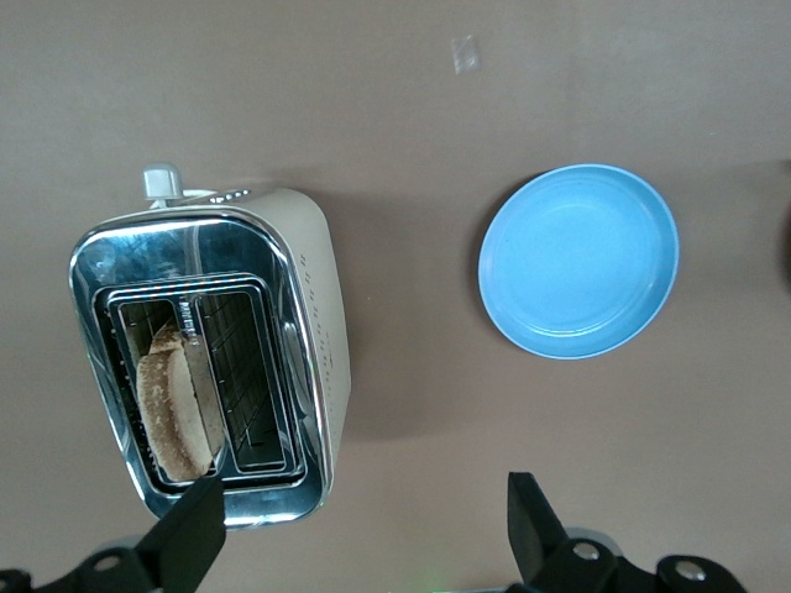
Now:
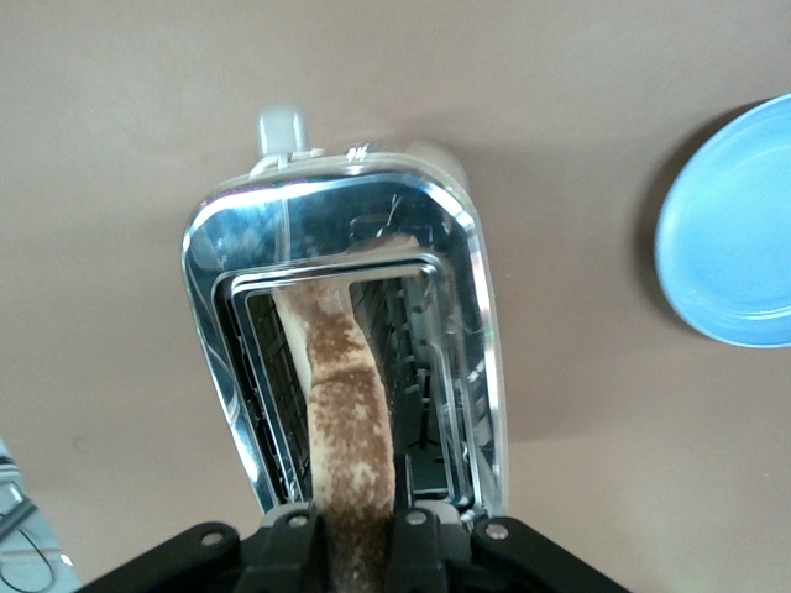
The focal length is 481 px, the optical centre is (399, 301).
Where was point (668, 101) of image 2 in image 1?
[484, 166]
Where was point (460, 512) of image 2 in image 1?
[295, 480]
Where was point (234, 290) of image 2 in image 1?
[109, 301]
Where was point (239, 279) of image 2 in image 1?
[114, 292]
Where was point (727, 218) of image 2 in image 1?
[533, 257]
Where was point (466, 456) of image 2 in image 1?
[297, 434]
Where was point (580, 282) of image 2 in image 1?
[427, 305]
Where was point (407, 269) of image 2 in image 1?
[244, 288]
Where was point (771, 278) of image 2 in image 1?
[571, 305]
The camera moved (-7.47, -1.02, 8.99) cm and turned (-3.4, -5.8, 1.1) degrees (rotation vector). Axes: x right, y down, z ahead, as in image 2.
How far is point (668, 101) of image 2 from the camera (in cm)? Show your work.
Match in image 1: (484, 166)
Lens distortion: small
Corrected for the turn = (484, 166) rotated by (3.4, 5.8, -1.1) degrees = (534, 129)
Disparity in x = 534 − 668 = -134 px
Pixels from centre = 534 − 399 = 135 px
Depth = (focal length × move right − pixels from centre × move ahead) ÷ disparity = (481 × (-7.47) − 135 × 8.99) ÷ (-134) = (-3593.07 − 1213.65) ÷ (-134) = -4806.72 ÷ (-134) = 35.9 cm
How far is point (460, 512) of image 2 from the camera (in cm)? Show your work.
Match in image 1: (295, 480)
Lens distortion: small
Corrected for the turn = (295, 480) rotated by (3.4, 5.8, -1.1) degrees = (350, 447)
Disparity in x = 350 − 460 = -110 px
Pixels from centre = 350 − 399 = -49 px
Depth = (focal length × move right − pixels from centre × move ahead) ÷ disparity = (481 × (-7.47) − (-49) × 8.99) ÷ (-110) = (-3593.07 − (-440.51)) ÷ (-110) = -3152.56 ÷ (-110) = 28.7 cm
